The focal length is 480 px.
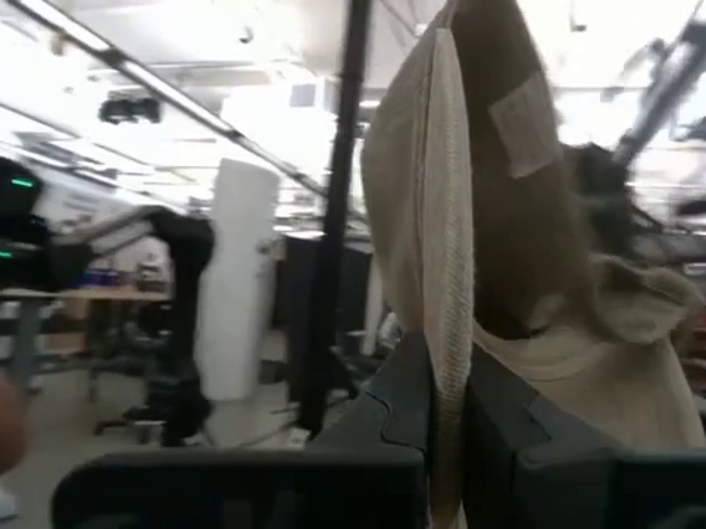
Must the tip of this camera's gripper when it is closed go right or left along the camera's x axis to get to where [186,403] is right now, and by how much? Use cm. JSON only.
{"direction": "left", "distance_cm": 30.4}

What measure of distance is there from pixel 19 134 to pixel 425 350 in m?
5.438

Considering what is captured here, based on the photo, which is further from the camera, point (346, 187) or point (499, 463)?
point (346, 187)

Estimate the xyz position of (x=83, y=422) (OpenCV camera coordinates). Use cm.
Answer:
(-201.6, 118.7, 370.9)

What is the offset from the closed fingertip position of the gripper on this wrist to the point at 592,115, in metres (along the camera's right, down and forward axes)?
(1.783, -1.146, 3.342)

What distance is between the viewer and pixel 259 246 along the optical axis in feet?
14.889

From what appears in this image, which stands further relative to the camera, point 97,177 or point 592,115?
point 97,177

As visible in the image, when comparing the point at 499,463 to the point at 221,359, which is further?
the point at 221,359

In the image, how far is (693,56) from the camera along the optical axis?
2.091 meters

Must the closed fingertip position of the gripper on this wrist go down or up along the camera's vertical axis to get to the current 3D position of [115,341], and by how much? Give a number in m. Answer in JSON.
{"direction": "down", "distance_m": 0.624}

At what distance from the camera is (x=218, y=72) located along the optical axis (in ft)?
13.956

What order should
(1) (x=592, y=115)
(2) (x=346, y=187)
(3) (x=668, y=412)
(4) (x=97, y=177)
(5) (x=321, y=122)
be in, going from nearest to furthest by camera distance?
(3) (x=668, y=412) → (2) (x=346, y=187) → (1) (x=592, y=115) → (5) (x=321, y=122) → (4) (x=97, y=177)

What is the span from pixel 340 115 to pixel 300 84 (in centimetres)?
360.6

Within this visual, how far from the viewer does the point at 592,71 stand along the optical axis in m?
3.438

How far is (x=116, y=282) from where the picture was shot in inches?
159.56

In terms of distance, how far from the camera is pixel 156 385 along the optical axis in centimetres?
84.6

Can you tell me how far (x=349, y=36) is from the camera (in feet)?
2.518

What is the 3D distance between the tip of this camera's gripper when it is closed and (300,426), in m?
0.685

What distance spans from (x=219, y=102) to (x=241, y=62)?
0.413 meters

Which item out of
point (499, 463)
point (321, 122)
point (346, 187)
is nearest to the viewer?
point (499, 463)

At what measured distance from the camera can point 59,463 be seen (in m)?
2.949

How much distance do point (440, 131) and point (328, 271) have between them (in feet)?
2.150

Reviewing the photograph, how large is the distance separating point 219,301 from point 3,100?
8.346ft

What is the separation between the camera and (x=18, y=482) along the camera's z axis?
2.640 m

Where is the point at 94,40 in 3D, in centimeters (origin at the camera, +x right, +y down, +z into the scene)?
(-142.9, -124.9, 275.9)

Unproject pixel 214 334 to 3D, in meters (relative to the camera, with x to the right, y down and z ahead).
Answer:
(-1.248, 0.633, 4.425)

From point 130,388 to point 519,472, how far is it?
5077 mm
